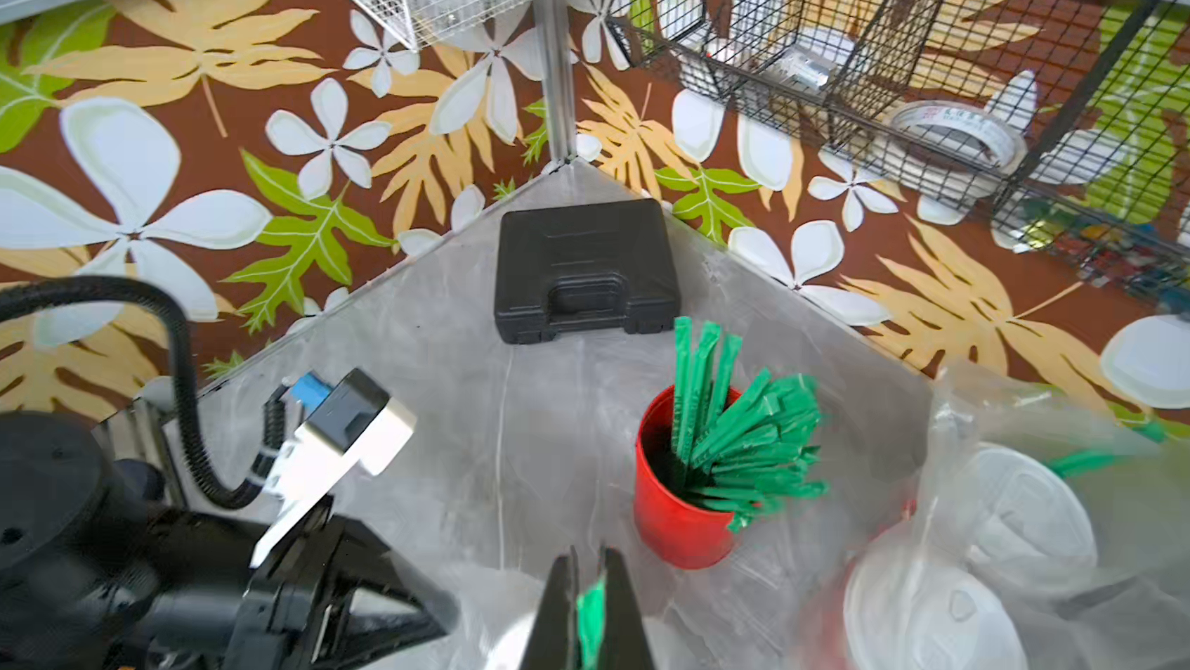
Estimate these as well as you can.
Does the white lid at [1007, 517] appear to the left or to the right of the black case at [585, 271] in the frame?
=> Right
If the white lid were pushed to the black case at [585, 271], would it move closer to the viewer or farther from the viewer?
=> Farther
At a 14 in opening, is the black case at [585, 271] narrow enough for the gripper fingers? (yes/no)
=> Yes
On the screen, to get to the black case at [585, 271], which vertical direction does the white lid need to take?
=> Up
